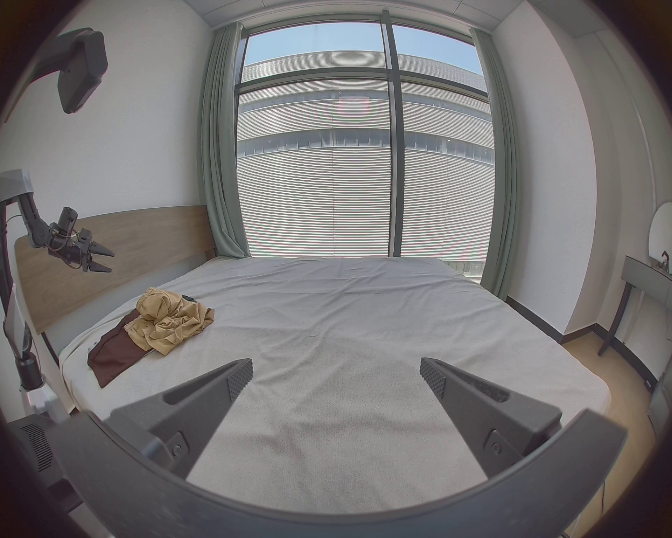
The vector from the surface at (254, 387) to the surface at (295, 406) has a length of 4.5 inches.
The vector from the surface at (263, 304) to the surface at (291, 138) has a length of 54.3 inches.
The vector from the surface at (370, 422) to the surface at (485, 357) has a length of 14.5 inches.
By my estimate, the surface at (291, 138) is 51.3 inches from the camera.
Between the surface at (254, 387) and the surface at (263, 304), the one lying at greater depth is the surface at (263, 304).
From the camera's viewpoint, the farther of the surface at (295, 406) and the surface at (407, 145) is the surface at (407, 145).
By my estimate, the surface at (485, 357) is 14.8 inches from the camera.
The range from the camera to the surface at (370, 422) is 10.7 inches.
